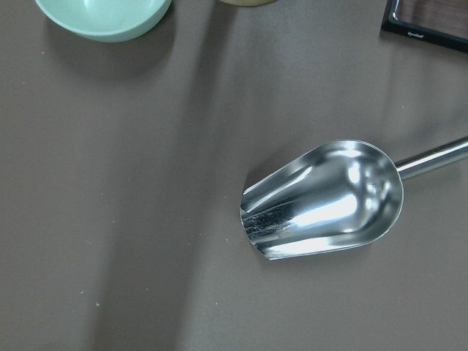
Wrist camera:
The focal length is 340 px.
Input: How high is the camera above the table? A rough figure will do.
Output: 34 cm
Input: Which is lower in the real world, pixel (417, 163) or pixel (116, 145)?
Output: pixel (116, 145)
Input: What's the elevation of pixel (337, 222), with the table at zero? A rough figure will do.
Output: 2 cm
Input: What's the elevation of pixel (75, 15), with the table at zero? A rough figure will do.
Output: 2 cm
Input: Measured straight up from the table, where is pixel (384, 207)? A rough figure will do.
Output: 3 cm
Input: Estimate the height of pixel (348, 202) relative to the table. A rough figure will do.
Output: 2 cm
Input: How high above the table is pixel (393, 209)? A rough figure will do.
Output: 4 cm
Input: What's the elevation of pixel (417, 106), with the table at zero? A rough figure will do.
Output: 0 cm
